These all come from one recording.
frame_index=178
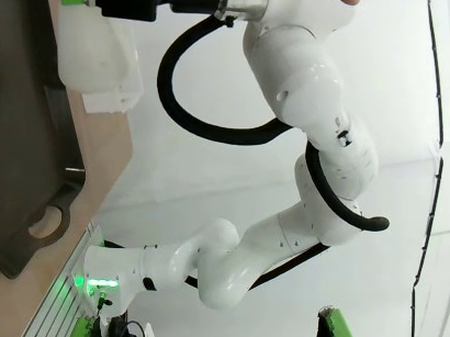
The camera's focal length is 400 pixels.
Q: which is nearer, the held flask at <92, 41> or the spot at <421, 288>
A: The held flask at <92, 41>.
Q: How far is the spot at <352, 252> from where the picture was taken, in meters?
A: About 1.83 meters.
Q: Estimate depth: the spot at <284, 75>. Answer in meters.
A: About 0.45 meters.
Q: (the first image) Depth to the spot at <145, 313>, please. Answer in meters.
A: About 2.01 meters.
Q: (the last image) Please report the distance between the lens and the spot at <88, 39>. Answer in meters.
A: About 0.42 meters.
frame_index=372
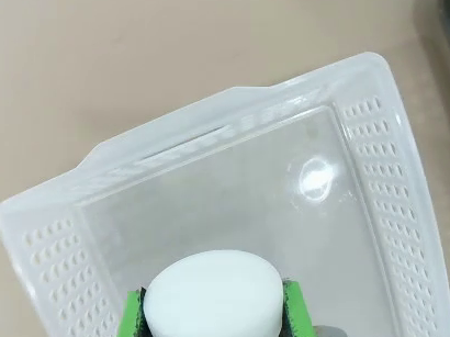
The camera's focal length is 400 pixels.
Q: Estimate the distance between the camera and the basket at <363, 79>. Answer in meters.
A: About 0.19 meters.
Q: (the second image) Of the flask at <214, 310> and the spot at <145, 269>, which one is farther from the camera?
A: The spot at <145, 269>.
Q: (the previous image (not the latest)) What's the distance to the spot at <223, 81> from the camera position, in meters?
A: About 1.52 meters.
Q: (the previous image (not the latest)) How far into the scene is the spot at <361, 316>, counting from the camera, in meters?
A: About 2.01 meters.
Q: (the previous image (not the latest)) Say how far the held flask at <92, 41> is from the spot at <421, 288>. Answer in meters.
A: About 2.12 meters.
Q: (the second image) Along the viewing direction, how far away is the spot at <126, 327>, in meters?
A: About 0.12 meters.
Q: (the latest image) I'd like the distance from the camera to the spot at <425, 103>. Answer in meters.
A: About 0.25 meters.
